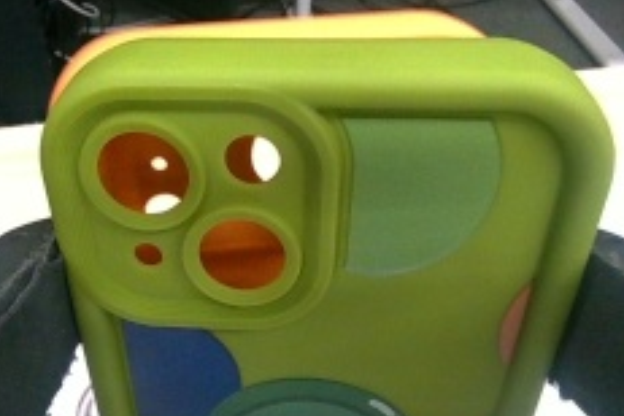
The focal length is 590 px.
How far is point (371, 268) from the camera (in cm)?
7.8
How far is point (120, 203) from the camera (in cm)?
7.6
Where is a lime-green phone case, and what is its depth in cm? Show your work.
Pixel: (328, 195)
Endpoints: (74, 284), (576, 284)
Apparent span = 576 - 74 = 502 px
Real span: about 6.8 cm
Depth = focal length * real span / apparent span = 590 * 6.8 / 502 = 8.0 cm
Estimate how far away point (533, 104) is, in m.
0.07
